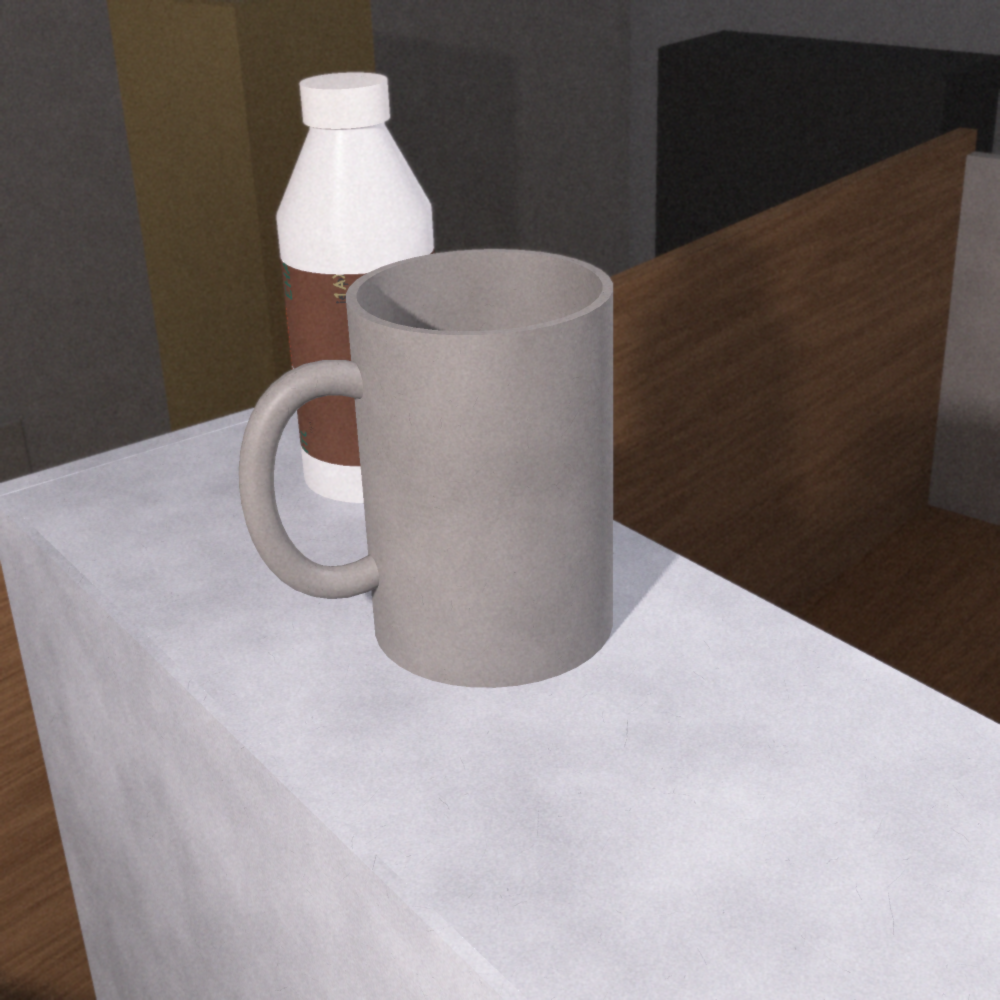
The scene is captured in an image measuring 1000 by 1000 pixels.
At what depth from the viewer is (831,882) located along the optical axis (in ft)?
1.129

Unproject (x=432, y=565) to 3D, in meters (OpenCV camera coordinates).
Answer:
(-0.019, 0.019, 0.408)

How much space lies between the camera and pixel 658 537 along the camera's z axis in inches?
51.13

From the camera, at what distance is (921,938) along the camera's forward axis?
32.7 centimetres

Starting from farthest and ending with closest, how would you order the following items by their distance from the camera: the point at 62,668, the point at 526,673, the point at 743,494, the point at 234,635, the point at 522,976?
the point at 743,494 > the point at 62,668 > the point at 234,635 > the point at 526,673 > the point at 522,976

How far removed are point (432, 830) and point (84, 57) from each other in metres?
3.125

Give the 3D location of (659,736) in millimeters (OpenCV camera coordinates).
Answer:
(44, 66, 399)

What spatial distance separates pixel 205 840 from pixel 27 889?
0.453 m

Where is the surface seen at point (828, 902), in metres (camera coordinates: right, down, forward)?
(0.077, 0.095, 0.338)

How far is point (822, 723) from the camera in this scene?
0.401m

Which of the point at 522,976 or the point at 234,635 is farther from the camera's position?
the point at 234,635

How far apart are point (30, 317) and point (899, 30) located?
8.191 ft

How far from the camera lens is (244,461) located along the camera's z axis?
0.400 meters

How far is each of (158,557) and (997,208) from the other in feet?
4.303

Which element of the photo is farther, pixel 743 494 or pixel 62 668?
pixel 743 494

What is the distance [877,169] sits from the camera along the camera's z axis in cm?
144.3

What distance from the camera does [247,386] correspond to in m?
1.835

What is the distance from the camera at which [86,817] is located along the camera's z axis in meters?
0.578

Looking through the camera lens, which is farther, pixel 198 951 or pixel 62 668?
pixel 62 668

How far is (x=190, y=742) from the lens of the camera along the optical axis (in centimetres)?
43.9

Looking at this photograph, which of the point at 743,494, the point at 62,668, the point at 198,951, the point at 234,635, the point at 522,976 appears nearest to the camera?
the point at 522,976

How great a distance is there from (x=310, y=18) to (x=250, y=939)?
1.418 metres

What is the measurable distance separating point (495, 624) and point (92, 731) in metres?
0.196
